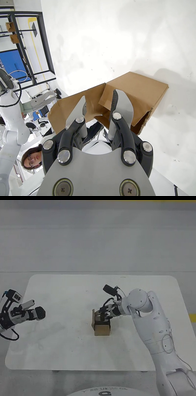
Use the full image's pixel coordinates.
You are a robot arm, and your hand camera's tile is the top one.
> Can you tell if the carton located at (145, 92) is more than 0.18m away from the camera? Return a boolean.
false
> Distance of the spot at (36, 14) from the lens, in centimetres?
99.8
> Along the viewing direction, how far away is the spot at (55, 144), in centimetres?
7.1
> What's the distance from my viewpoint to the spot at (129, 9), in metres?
0.143
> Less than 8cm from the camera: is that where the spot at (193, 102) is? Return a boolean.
false
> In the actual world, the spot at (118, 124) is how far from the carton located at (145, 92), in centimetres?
7.7
